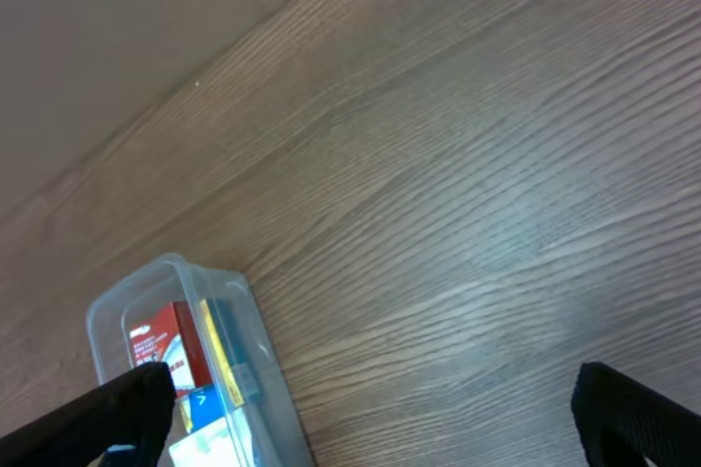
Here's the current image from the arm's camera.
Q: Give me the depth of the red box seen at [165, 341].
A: 40.9 cm from the camera.
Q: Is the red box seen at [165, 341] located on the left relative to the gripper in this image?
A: yes
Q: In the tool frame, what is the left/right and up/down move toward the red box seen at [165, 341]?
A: Move the gripper 19.9 cm left and 19.6 cm down.
